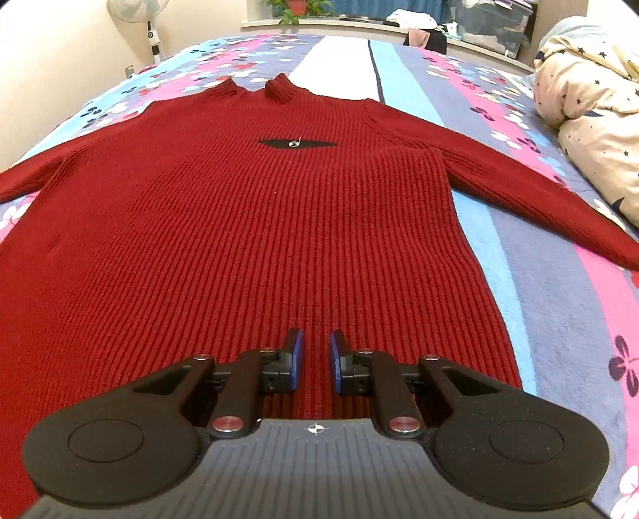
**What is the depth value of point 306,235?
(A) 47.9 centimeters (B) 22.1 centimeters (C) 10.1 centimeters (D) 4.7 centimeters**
(B)

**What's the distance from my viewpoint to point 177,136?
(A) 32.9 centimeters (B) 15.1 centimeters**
(A)

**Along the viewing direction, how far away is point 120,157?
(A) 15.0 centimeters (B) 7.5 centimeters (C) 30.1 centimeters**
(C)

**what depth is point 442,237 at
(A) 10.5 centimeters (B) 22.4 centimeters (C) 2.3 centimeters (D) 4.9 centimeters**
(B)

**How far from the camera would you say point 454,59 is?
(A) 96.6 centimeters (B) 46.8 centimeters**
(A)

